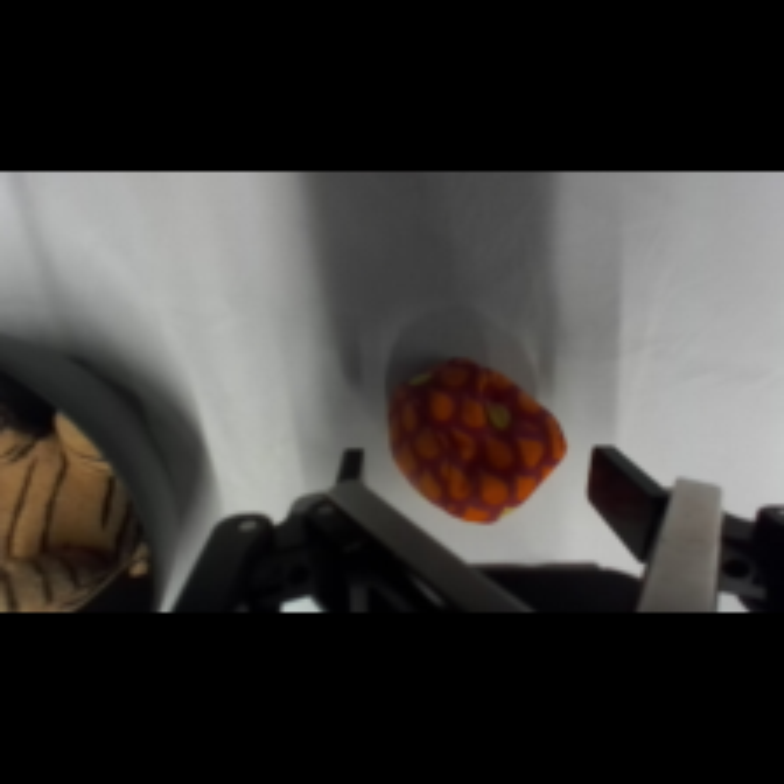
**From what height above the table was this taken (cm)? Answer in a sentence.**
The camera is at 19.8 cm.

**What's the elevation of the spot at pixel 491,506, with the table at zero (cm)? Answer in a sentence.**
Its height is 5.1 cm.

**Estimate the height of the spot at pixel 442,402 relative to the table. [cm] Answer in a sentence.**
It's 4.2 cm up.

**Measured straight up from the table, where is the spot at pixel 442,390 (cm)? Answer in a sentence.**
Its height is 4.0 cm.

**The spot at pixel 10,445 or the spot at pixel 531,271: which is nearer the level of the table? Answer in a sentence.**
The spot at pixel 531,271 is lower.

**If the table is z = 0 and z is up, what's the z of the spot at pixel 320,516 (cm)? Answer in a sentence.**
Its height is 10.6 cm.

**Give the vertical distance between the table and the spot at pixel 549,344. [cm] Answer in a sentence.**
It's 0.0 cm up.

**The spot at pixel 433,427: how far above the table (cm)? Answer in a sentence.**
It's 4.5 cm up.

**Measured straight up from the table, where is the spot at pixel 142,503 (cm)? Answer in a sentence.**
It's 5.8 cm up.

